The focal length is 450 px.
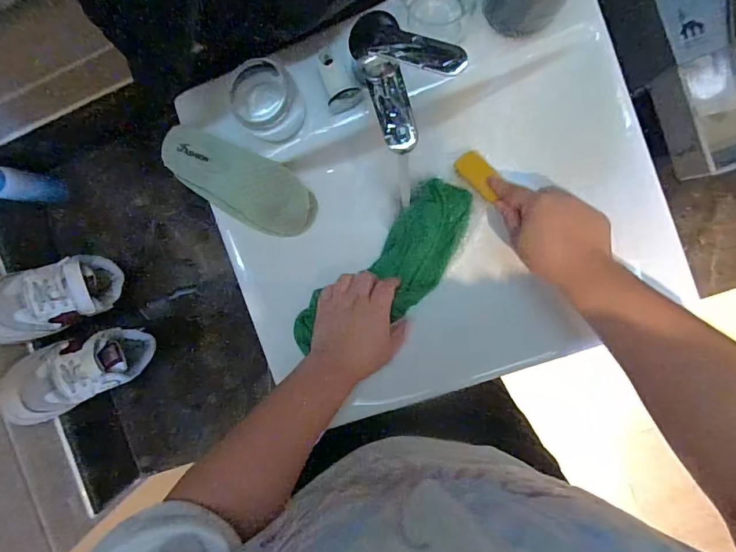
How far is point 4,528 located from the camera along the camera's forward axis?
0.47 meters

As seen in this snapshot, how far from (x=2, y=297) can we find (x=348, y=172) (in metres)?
0.48

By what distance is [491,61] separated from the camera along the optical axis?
527mm

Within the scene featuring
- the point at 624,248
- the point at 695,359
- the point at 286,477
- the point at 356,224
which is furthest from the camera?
the point at 356,224

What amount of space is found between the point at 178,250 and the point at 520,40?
1.798 ft

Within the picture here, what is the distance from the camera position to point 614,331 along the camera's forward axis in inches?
16.23

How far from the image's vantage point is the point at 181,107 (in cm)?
52.5

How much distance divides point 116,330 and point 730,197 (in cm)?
81.8

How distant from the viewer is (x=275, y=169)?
1.780 ft

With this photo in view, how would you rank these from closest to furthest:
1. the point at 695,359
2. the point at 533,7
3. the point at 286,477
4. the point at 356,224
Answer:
the point at 695,359, the point at 286,477, the point at 533,7, the point at 356,224

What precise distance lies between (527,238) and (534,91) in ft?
0.59

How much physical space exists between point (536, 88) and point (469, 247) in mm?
195

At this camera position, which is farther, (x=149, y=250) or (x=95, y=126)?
(x=149, y=250)

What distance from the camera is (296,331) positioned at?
1.783 ft

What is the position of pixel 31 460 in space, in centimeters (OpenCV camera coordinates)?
(-41.4, 22.6, 52.2)

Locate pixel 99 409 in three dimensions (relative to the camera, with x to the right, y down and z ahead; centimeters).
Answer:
(-39.3, 19.6, 63.1)

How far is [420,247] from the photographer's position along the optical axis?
598 mm

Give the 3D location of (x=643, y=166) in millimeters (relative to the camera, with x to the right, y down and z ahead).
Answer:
(286, -115, 506)

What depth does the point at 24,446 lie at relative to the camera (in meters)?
0.52

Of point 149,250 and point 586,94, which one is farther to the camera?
point 149,250

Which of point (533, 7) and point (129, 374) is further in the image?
point (129, 374)

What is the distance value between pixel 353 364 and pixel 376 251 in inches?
7.19

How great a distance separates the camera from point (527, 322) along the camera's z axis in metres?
0.56
